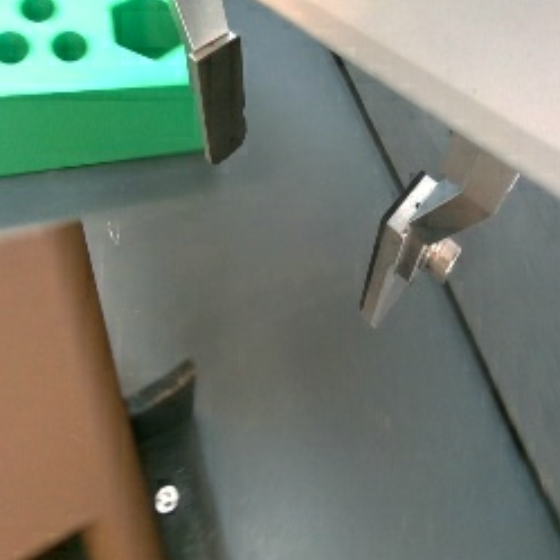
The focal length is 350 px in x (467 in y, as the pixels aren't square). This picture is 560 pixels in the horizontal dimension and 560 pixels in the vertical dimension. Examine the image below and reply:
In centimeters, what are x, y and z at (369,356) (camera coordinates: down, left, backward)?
(4.0, -6.3, -24.7)

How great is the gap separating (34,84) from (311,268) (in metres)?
0.19

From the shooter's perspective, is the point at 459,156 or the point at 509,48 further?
the point at 459,156

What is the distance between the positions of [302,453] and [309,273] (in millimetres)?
95

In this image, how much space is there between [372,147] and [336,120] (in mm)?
38

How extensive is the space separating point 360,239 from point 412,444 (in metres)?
0.12

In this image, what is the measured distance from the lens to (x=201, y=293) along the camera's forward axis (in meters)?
0.23

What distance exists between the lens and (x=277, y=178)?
282 millimetres

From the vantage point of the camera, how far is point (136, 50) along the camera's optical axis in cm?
26.8

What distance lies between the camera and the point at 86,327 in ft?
0.38

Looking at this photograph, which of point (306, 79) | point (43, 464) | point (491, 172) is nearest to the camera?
point (491, 172)

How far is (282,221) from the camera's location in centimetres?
26.9

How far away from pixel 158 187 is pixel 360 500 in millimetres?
208

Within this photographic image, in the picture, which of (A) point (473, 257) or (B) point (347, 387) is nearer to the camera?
(B) point (347, 387)

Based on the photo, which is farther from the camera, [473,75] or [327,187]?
[327,187]

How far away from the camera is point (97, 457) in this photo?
11.8cm

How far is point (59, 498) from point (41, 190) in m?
0.18

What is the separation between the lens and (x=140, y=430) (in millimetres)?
161

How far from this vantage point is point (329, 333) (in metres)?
0.24

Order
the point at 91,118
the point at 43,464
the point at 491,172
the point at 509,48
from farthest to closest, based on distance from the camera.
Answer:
the point at 91,118, the point at 43,464, the point at 491,172, the point at 509,48

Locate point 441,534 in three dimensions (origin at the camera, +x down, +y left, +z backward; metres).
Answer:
(0.118, -0.101, -0.216)

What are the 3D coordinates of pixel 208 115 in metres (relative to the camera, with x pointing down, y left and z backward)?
(-0.051, 0.030, -0.145)

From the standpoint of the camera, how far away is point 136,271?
22.7 centimetres
